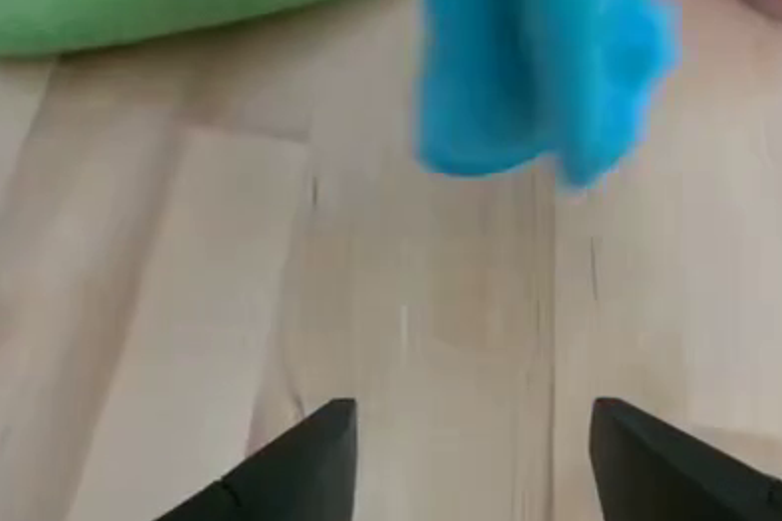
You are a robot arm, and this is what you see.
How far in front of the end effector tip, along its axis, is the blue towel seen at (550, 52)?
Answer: The blue towel seen at (550, 52) lies ahead of the gripper tips, along the gripper axis, by 0.042 meters.
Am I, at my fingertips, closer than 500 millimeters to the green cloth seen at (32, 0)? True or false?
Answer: True
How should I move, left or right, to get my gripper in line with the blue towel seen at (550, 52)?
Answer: From the hand's current position, the blue towel seen at (550, 52) is to the right.
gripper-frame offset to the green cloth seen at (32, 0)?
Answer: The TCP reaches the green cloth seen at (32, 0) after a tool-frame translation of 0.137 meters left, 0.077 meters up and 0.134 meters forward.
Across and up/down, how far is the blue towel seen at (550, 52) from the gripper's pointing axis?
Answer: To line the gripper up with the blue towel seen at (550, 52) in its own frame, it should move 0.015 meters right and 0.059 meters up.
